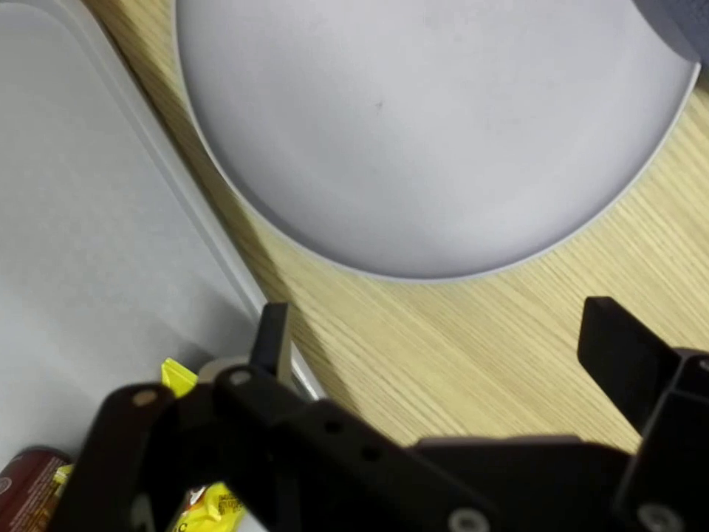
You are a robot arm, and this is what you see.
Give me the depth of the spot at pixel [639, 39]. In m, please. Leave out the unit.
0.283
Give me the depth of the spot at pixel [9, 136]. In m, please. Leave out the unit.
0.295
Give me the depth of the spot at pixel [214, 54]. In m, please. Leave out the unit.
0.278
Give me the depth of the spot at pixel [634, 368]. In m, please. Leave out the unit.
0.135
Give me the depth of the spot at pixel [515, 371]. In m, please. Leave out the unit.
0.357
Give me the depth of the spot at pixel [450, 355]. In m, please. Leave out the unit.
0.352
